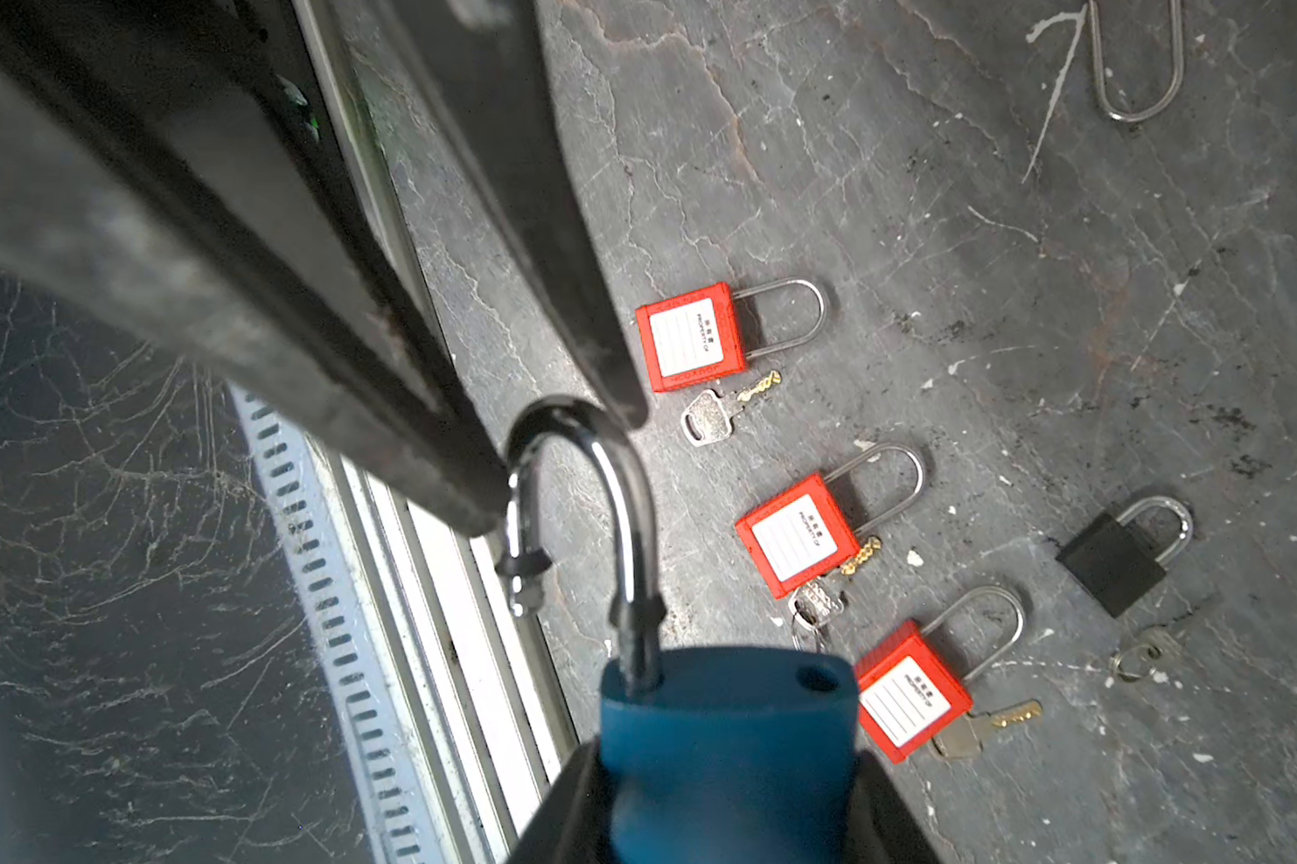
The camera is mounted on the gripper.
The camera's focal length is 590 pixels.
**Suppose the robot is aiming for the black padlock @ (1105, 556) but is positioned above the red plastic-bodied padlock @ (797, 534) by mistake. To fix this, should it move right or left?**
right

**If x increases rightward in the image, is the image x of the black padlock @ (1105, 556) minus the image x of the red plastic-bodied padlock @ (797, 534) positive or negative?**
positive

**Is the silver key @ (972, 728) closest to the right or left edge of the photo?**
right

